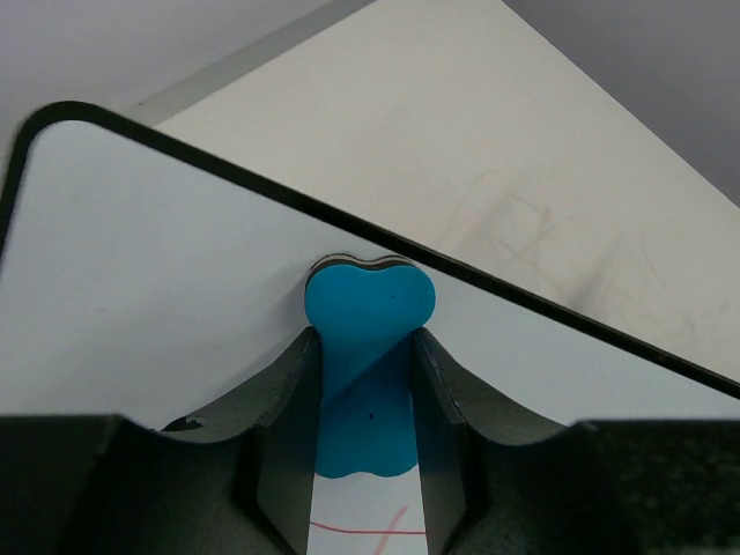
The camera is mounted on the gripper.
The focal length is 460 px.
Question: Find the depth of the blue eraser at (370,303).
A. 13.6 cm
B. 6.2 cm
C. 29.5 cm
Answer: A

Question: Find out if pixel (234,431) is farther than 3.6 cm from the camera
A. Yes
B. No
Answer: A

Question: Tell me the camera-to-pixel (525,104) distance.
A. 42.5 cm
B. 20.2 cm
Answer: A

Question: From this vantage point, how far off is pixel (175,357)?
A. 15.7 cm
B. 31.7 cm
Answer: A

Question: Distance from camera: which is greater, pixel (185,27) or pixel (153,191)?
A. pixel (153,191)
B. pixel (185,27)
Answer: B

